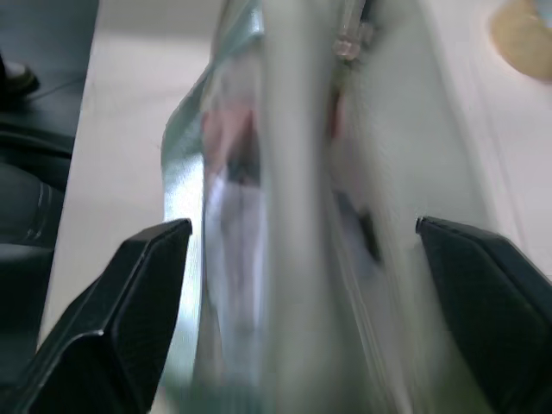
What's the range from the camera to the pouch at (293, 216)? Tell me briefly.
Roughly 7.7 cm.
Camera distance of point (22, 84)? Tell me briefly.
Maybe 87.0 cm.
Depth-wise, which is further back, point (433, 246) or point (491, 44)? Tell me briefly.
Point (491, 44) is farther.
